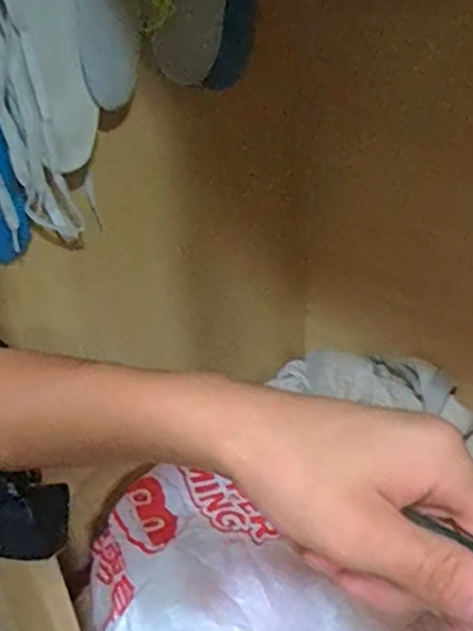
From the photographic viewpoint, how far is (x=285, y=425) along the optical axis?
0.793 ft

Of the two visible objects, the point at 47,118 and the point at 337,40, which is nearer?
the point at 47,118

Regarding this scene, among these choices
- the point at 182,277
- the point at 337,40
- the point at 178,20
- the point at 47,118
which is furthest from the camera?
the point at 182,277

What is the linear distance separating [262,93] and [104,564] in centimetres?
56.4

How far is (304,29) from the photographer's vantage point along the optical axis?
2.482ft

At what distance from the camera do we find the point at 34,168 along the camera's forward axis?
551mm

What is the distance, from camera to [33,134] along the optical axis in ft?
1.739

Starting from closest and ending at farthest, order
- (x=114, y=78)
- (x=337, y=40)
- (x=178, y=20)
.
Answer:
1. (x=114, y=78)
2. (x=178, y=20)
3. (x=337, y=40)

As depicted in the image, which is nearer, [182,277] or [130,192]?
[130,192]

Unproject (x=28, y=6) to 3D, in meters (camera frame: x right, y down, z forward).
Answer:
(-0.168, -0.250, 0.510)

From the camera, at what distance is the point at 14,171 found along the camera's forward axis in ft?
1.763

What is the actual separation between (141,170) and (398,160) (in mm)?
370

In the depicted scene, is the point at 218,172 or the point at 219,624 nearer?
the point at 219,624

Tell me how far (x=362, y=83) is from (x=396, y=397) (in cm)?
42.7

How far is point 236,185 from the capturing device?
2.835ft

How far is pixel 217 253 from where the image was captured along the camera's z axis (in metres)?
0.928

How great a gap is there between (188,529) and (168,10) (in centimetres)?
53.2

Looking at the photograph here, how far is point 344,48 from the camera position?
0.794 metres

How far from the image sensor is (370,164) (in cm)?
90.4

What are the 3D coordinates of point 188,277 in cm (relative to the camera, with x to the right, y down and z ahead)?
(-7.0, -5.5, 93.2)

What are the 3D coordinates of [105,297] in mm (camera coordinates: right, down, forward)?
(-181, -25, 886)

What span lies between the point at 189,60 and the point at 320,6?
18.3cm

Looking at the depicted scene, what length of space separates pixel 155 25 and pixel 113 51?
3.05 inches
